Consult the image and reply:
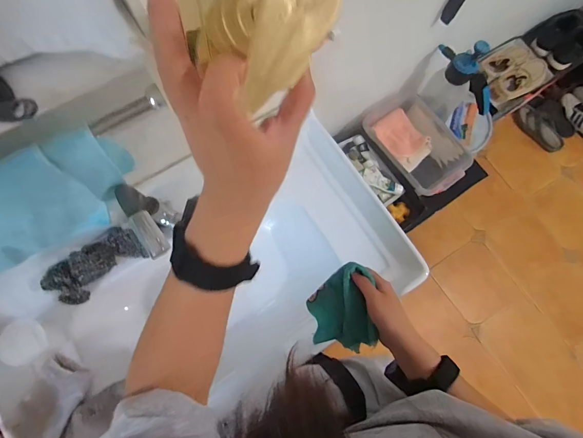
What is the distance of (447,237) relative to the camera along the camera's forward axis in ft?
4.673

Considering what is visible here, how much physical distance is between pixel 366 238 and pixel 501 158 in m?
1.131

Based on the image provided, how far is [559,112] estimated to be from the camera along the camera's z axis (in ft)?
4.830

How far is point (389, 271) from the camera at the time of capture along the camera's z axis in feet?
2.163

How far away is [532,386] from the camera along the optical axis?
1.264 metres

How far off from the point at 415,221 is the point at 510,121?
84.7 centimetres

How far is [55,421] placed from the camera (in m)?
0.540

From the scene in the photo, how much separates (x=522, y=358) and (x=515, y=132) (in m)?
0.968

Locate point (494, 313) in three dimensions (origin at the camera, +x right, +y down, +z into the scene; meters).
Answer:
(0.860, 0.399, 1.345)

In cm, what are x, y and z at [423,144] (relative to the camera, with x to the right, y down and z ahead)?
(41.7, -23.4, 100.1)

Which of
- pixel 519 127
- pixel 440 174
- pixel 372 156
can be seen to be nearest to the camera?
pixel 372 156

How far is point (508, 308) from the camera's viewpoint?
1.327 meters

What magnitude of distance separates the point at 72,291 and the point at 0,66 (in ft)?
1.521

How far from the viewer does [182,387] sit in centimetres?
28.3

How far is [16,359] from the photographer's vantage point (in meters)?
0.539

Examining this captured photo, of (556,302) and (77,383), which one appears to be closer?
(77,383)

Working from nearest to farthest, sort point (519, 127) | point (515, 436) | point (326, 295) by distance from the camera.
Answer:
point (515, 436) → point (326, 295) → point (519, 127)

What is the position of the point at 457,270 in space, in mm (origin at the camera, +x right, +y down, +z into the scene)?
(740, 230, 1414)

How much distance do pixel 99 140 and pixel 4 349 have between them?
1.435 feet

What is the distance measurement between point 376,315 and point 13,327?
609 millimetres

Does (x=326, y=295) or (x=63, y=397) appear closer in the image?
(x=326, y=295)

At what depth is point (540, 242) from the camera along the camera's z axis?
1.364m

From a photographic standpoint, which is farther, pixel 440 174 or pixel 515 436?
pixel 440 174
